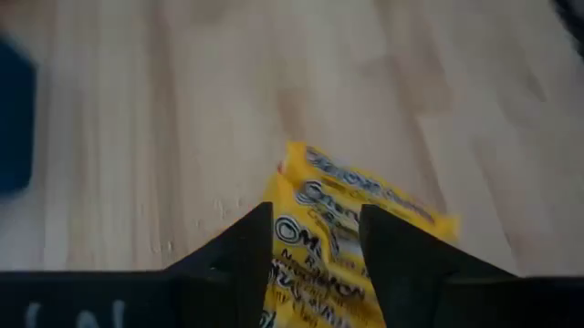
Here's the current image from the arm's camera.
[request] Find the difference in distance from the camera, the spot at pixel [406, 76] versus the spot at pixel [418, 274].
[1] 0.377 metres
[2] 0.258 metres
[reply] 2
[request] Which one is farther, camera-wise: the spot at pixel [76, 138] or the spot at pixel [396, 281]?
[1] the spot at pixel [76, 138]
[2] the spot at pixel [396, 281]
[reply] 1
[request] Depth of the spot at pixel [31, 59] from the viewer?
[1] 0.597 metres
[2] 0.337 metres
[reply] 2
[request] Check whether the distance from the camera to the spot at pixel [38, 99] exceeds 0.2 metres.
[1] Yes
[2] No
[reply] 1
